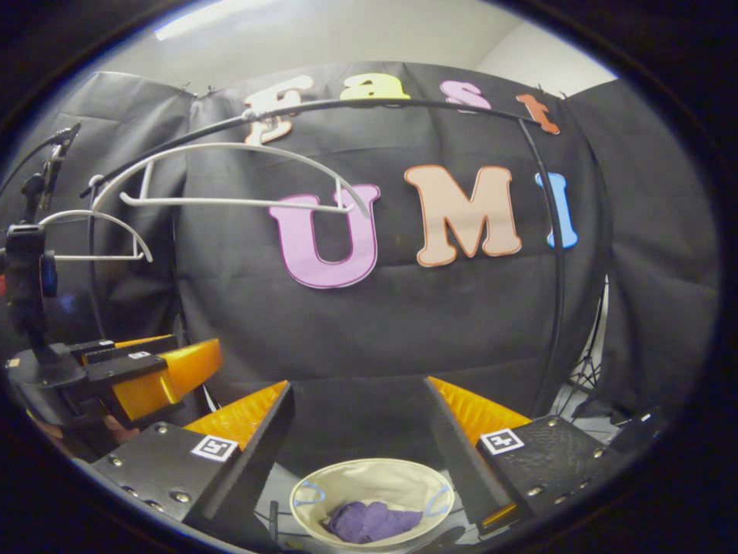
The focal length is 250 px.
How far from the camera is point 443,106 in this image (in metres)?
0.291

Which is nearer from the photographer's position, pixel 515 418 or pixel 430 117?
pixel 515 418

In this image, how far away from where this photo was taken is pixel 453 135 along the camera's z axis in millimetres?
614

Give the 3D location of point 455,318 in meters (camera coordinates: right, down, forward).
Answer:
(0.239, 0.126, 0.637)

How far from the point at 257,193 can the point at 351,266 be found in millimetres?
372

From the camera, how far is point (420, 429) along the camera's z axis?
2.049 ft

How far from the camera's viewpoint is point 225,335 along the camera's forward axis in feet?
1.939

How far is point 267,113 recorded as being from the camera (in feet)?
0.834

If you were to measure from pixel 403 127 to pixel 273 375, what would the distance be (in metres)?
0.908

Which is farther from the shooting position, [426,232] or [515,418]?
[426,232]

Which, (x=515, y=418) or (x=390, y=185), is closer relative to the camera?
(x=515, y=418)

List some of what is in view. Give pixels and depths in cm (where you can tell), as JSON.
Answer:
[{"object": "black rail", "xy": [398, 102], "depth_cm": 28.2}, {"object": "hamper", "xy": [370, 474]}]

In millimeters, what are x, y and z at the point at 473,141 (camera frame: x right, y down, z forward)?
(336, -482, 615)

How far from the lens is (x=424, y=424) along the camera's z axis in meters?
0.624

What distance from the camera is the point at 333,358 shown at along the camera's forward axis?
24.40 inches

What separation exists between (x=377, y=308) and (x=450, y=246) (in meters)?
0.273

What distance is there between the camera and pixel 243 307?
1.975 feet

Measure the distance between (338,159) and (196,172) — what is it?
1.417 ft
